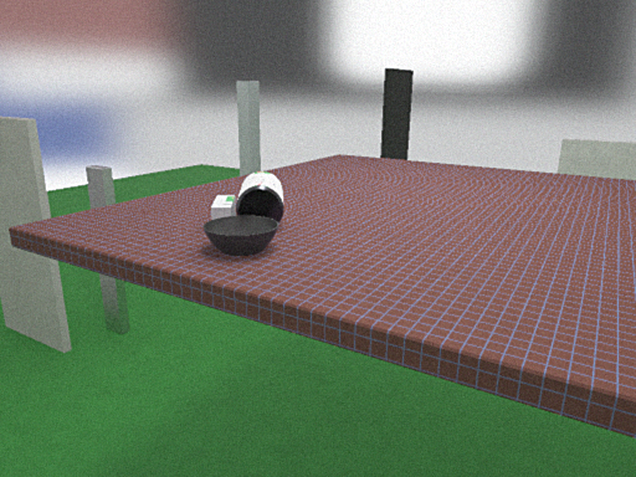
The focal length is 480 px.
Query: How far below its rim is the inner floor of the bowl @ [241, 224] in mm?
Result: 28
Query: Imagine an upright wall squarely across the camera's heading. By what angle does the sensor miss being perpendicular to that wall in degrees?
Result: 73
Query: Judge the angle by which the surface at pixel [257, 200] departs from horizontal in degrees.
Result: 90
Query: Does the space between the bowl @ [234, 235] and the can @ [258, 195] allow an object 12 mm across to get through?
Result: Yes
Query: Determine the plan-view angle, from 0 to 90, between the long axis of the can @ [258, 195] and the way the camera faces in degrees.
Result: 5
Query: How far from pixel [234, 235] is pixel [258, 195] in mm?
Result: 121
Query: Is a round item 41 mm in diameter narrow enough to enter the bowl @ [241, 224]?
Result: Yes
